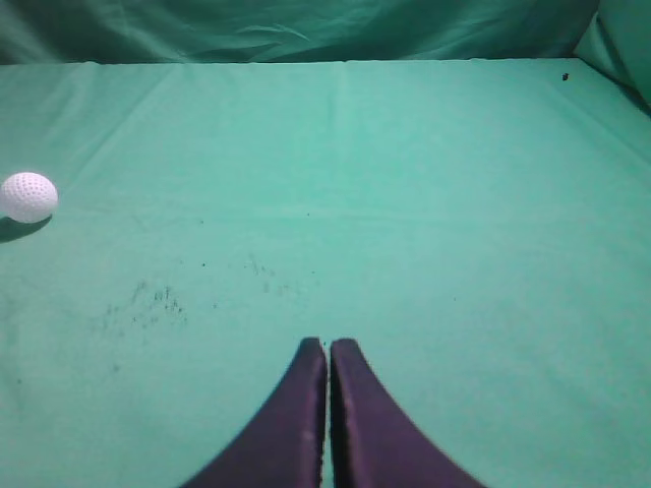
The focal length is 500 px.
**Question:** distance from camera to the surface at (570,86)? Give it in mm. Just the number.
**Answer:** 572

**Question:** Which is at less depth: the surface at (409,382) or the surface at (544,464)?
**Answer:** surface at (544,464)

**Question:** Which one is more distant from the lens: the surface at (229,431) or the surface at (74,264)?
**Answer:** surface at (74,264)

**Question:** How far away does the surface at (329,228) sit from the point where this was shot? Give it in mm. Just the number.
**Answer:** 377

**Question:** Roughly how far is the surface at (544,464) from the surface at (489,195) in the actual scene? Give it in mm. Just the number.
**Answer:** 222

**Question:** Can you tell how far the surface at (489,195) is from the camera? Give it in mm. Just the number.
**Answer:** 404

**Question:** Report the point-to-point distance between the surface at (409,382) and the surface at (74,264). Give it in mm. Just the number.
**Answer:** 248

